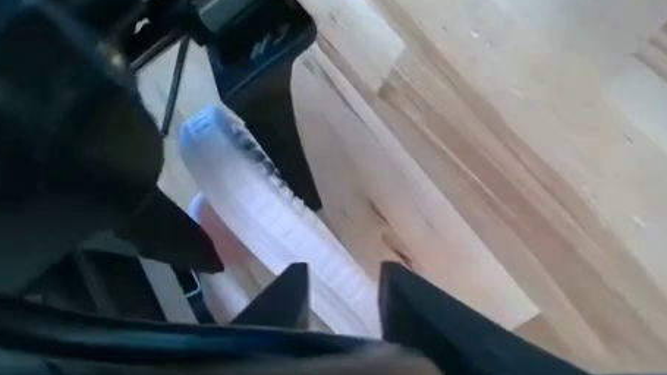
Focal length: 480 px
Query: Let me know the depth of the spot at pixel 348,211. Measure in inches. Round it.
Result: 13 in
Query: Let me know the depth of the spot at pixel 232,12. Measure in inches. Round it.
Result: 5 in
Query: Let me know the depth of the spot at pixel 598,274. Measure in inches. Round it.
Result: 8 in
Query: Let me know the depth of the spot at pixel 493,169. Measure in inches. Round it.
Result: 9 in
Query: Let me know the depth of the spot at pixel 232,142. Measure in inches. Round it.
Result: 6 in
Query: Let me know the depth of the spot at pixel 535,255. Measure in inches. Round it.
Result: 9 in
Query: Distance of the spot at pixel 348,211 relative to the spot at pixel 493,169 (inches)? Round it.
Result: 4 in
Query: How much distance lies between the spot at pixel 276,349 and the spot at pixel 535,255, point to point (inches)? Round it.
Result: 8 in
